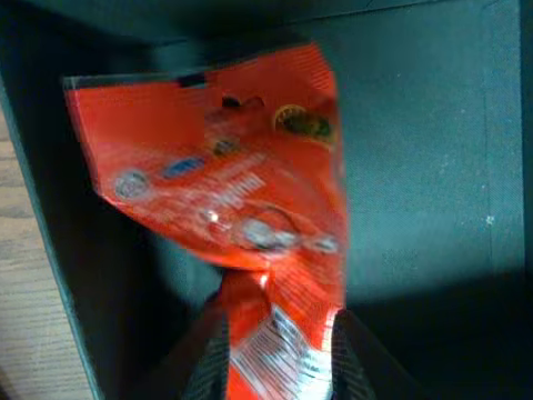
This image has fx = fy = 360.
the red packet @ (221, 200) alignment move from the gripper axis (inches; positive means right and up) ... [-0.6, 1.0]
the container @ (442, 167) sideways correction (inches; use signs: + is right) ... 3.2
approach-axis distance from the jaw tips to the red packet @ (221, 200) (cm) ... 2.3
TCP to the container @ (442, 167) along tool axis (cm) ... 9.7
